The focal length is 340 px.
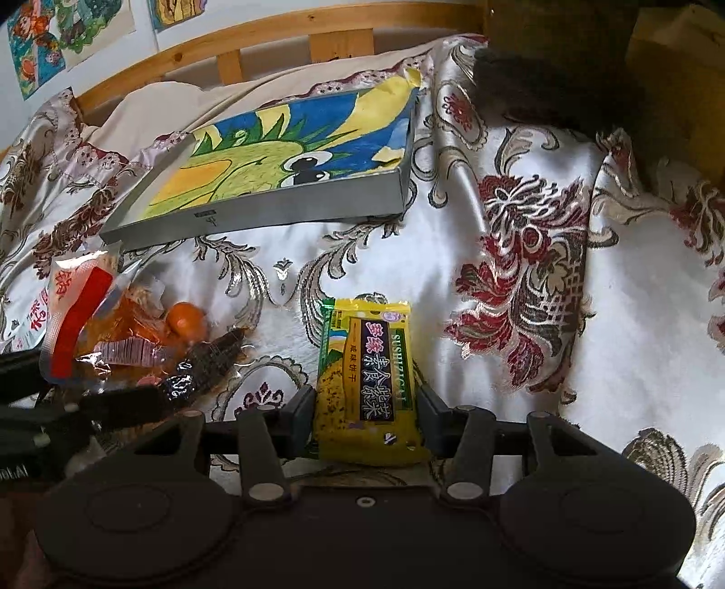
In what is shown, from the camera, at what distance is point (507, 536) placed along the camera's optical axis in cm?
4.2

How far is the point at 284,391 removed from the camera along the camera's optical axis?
185 mm

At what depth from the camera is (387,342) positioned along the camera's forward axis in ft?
0.51

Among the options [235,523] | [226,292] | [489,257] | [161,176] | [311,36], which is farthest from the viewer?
[311,36]

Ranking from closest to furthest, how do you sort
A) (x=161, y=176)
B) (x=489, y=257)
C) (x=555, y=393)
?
(x=555, y=393)
(x=489, y=257)
(x=161, y=176)

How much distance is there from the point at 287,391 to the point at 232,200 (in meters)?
0.16

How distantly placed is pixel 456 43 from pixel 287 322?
38.7 centimetres

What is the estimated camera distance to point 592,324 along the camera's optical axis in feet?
0.42

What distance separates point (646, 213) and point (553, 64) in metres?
0.15

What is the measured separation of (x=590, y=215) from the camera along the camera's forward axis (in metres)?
0.16

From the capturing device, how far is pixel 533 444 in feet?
0.23

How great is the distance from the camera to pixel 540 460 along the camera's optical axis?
0.204 feet

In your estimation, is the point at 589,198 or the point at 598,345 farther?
the point at 589,198

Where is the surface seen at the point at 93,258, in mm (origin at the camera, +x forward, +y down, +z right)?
(235, -51, -253)

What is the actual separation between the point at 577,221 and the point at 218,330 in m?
0.25

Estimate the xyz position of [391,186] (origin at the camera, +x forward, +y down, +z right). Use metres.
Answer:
(0.221, -0.086, 0.017)

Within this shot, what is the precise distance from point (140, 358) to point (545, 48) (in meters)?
0.37

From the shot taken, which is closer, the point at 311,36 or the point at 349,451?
the point at 349,451

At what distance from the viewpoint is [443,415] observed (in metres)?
0.10

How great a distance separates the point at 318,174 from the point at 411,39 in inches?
16.76

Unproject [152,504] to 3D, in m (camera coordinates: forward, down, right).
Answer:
(0.044, 0.034, -0.038)

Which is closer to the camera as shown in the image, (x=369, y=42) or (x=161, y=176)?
(x=161, y=176)

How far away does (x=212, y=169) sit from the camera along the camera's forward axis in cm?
38.2
